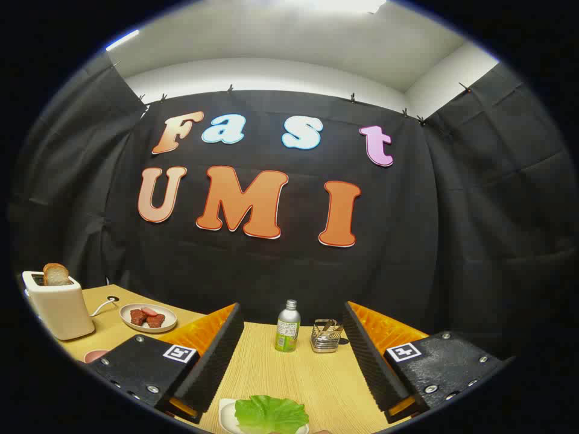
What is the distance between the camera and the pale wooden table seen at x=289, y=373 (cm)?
~31.2 centimeters.
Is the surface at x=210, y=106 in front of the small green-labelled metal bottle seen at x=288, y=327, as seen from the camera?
No.
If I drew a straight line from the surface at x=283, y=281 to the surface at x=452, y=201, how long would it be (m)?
~0.855 meters.
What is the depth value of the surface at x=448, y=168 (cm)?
~71.2 centimeters.
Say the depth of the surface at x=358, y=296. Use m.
~0.720 meters.
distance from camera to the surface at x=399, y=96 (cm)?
~115.8 centimeters.
